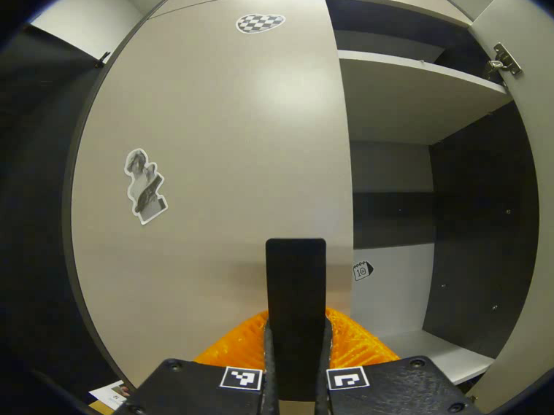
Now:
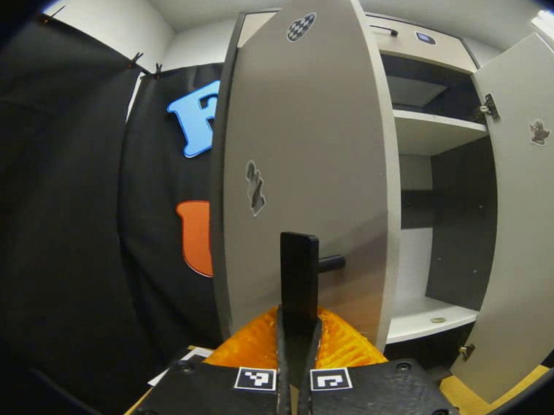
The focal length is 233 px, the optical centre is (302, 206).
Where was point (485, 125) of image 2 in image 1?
[503, 86]
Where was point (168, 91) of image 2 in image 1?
hidden
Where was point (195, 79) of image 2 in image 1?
hidden
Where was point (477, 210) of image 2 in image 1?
[500, 217]
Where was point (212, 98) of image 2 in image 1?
hidden
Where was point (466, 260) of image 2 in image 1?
[480, 291]
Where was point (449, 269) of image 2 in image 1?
[455, 300]
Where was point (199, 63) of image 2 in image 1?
hidden
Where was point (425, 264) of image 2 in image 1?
[423, 291]
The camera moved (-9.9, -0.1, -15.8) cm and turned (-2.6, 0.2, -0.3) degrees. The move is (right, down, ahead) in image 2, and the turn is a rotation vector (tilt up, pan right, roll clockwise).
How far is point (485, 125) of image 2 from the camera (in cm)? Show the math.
Match in image 1: (503, 86)
Lens distortion: too large to triangulate
Estimated depth ≈ 32.2 cm
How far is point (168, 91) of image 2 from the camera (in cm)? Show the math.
Match in image 1: hidden, so can't triangulate
Estimated depth ≈ 72.6 cm
